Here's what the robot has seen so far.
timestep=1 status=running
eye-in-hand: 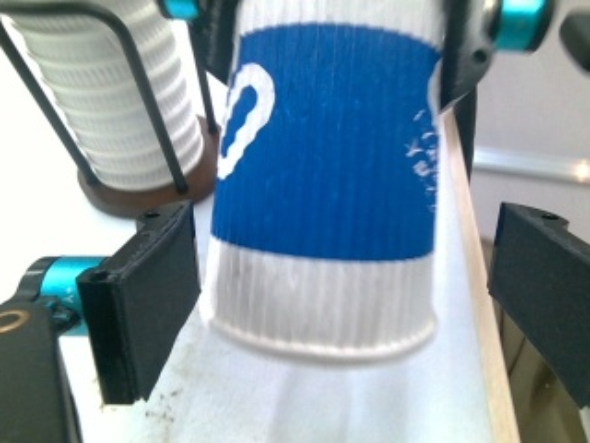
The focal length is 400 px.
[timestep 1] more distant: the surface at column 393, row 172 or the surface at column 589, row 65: The surface at column 589, row 65.
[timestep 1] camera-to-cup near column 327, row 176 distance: 9.3 centimetres.
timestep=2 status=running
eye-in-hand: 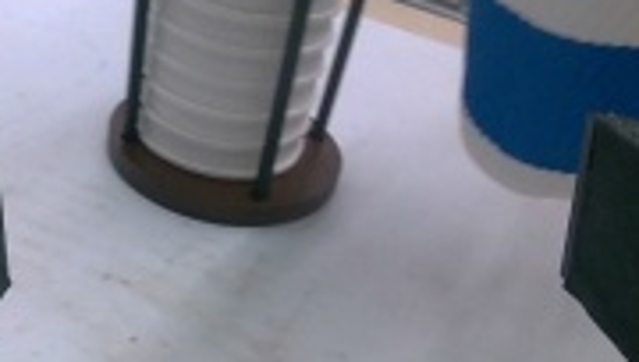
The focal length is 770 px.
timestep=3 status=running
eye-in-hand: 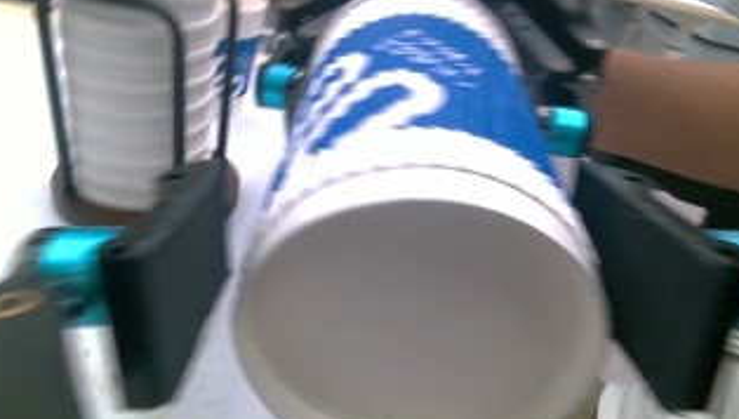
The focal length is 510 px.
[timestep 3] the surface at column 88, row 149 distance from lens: 26.1 centimetres.
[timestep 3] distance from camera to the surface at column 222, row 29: 29.3 centimetres.
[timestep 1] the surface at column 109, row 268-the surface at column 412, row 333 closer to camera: The surface at column 109, row 268.
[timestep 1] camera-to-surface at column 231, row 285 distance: 9.9 centimetres.
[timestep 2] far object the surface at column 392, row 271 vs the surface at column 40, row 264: The surface at column 392, row 271.
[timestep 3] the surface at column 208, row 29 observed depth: 25.3 centimetres.
